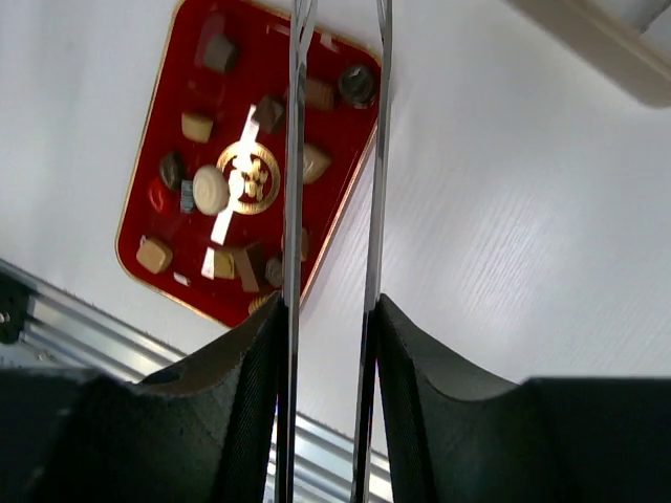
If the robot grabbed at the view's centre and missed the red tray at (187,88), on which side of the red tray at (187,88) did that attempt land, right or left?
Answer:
right
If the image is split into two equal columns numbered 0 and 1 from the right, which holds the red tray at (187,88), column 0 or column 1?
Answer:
column 1
